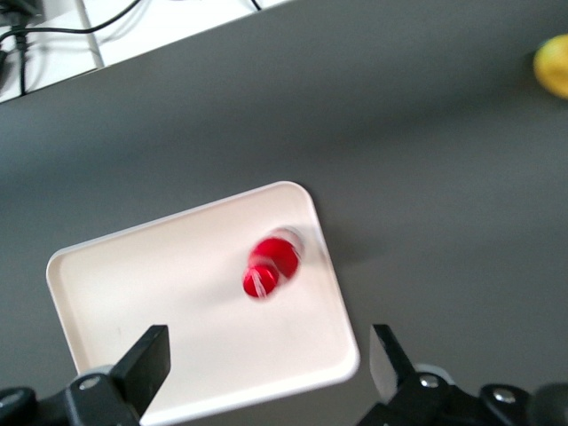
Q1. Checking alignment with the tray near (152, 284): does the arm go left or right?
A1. left

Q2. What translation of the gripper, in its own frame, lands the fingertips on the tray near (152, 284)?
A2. 17.1 centimeters left, 7.8 centimeters down, 28.7 centimeters forward

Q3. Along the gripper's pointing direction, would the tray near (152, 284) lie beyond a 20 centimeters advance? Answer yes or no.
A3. yes

